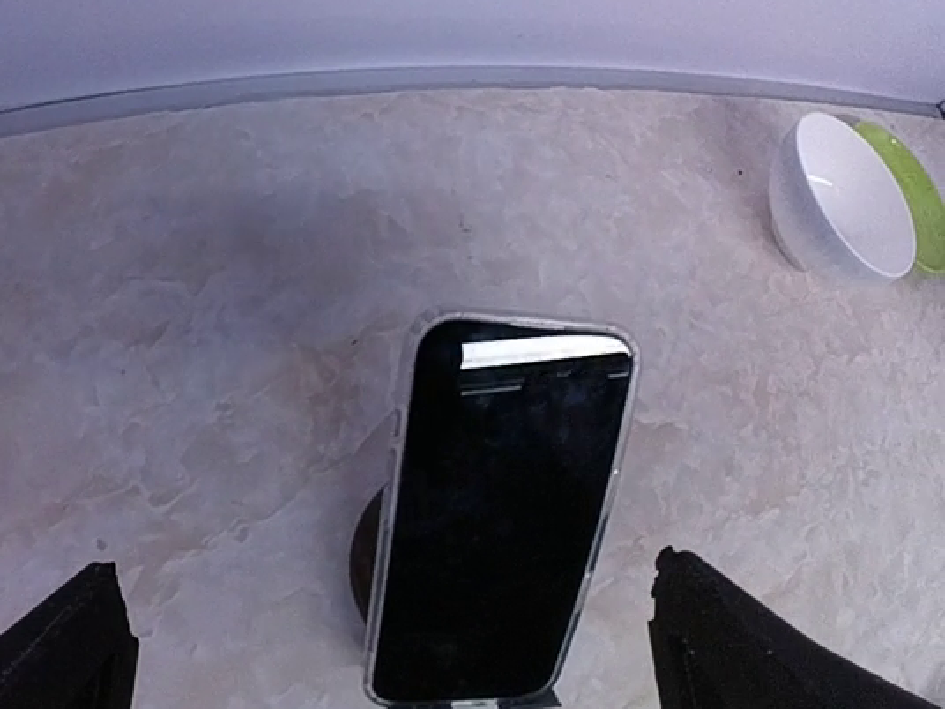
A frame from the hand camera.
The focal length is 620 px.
The white bowl at (841,212) remains still. In the picture, must the phone travel down or up to get to it?
up
which side of the image does the white bowl at (841,212) need to move toward to line up with the gripper?
left
To bring the phone to the white bowl at (841,212), should the robot move it toward the left or the right side of the image?
right
Against the white bowl at (841,212), is the phone nearer to or farther from the camera? Reply closer or farther.
closer
